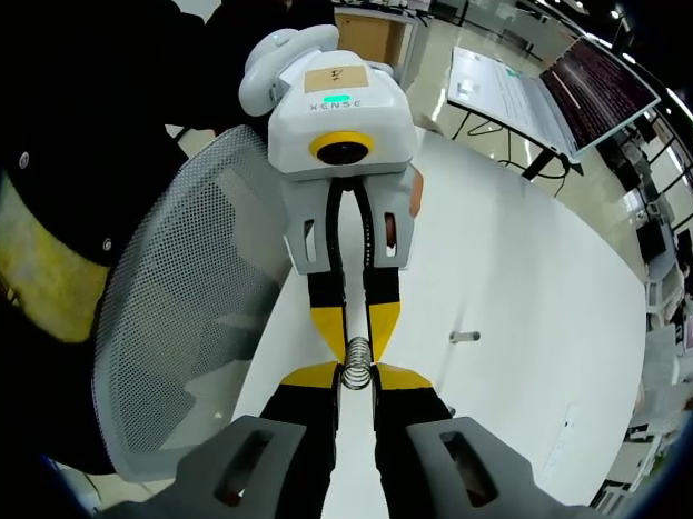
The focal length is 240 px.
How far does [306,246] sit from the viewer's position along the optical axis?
0.145m

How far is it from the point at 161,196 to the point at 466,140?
162.4 cm

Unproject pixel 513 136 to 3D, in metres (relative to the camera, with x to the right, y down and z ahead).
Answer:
(1.449, -1.092, 1.470)

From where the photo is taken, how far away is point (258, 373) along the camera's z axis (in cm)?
25.9

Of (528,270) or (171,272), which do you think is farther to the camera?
(528,270)

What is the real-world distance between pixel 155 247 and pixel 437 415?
243 mm

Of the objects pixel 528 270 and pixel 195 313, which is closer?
pixel 195 313

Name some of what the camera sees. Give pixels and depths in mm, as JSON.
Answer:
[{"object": "coil", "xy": [355, 367], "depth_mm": 121}]

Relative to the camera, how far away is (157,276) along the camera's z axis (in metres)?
0.174

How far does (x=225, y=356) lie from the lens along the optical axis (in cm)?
27.8

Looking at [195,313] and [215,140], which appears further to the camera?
[195,313]

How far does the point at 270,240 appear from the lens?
29.6 centimetres

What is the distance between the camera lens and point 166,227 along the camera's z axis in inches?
6.81

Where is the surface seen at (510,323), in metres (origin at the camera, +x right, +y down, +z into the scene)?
(0.247, 0.097, 0.286)

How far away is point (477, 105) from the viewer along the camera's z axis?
26.5cm

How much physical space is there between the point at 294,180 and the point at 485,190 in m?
0.381

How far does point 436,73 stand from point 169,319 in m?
2.899

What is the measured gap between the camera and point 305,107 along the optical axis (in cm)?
7.6
